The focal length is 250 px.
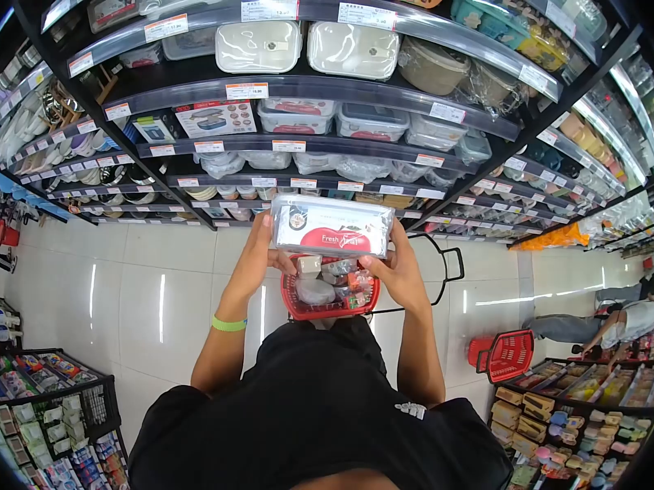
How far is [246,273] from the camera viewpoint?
0.35 meters

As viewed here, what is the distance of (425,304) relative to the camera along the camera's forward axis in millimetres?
363

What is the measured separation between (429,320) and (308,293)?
857 millimetres

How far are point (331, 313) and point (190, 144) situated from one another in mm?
993

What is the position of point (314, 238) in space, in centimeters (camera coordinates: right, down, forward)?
(-1.7, -0.8, 33.7)

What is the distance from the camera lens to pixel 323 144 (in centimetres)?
67.0

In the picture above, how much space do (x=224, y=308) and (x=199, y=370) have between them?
0.436ft

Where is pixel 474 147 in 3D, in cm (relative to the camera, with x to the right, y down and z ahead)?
(50.0, -32.5, 69.0)

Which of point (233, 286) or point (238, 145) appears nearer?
point (233, 286)

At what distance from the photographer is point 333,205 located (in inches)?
13.42

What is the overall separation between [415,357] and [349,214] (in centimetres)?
26.3

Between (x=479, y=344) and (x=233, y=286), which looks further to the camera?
(x=479, y=344)

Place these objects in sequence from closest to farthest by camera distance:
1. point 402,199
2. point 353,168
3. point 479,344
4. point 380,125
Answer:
point 380,125
point 353,168
point 402,199
point 479,344

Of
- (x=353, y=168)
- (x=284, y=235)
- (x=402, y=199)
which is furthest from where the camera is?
(x=402, y=199)

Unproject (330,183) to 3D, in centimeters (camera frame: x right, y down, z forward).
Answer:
(1.2, -23.1, 92.0)

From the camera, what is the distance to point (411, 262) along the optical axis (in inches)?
14.40

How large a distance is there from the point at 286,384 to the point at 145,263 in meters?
1.69

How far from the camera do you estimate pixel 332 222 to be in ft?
1.12

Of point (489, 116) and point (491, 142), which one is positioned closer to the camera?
point (489, 116)

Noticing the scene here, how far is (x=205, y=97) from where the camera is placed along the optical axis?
0.49m

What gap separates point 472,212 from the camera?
126.1 centimetres

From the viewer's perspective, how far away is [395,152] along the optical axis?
2.231 feet

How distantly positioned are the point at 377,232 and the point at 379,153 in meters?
0.44
